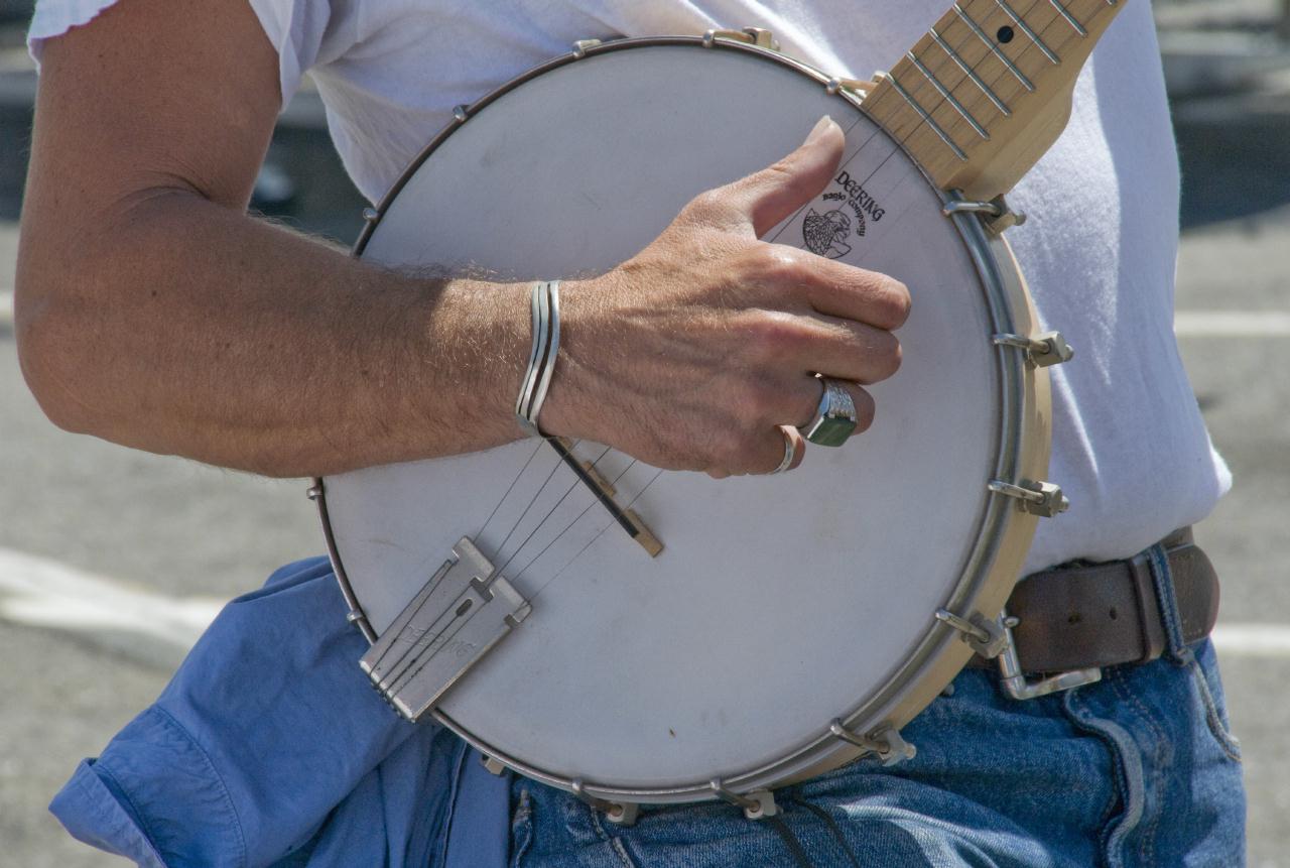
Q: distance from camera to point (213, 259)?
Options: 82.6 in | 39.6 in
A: 39.6 in
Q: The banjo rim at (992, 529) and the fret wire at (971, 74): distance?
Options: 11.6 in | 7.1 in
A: 7.1 in
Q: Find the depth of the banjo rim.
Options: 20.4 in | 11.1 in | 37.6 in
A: 37.6 in
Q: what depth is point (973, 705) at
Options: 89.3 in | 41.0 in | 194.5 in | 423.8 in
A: 41.0 in
